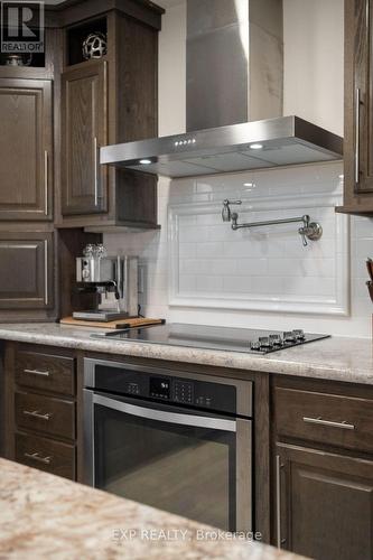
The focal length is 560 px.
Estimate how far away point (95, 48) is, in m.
2.812
